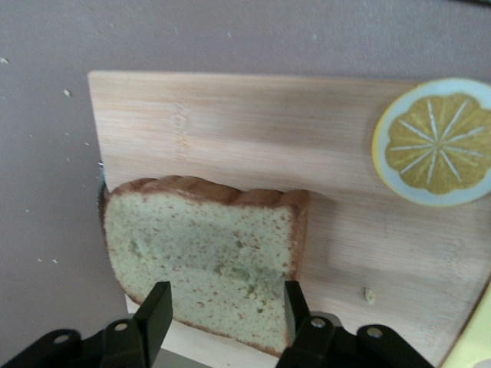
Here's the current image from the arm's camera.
Tell me the distance from the viewpoint to the cutting board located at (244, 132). [centimetres] Use a full sentence. -> As far as I can tell, the cutting board is 17.0 cm from the camera.
How far is the slice located at (225, 244) beyond where the jaws currently end, along the gripper axis? [centimetres] Use a full sentence. -> The remaining forward travel before the fingers are even with the slice located at (225, 244) is 1.8 cm.
What left-right shift would put the TCP in line with the slice located at (225, 244)? [centimetres] Use a full sentence. -> The TCP must translate sideways to align with the slice located at (225, 244), by 0.2 cm left.
Which way, and how far, should the hand shift sideways to be centered on the cutting board? [centimetres] Use a full sentence. -> The horizontal offset in the image from the tool tip to the cutting board is 0.9 cm right.
In the robot's wrist image, does the tool tip move up or down to aim at the cutting board? Use a full sentence. -> To point right at the cutting board, the image-frame shift for the gripper is up.
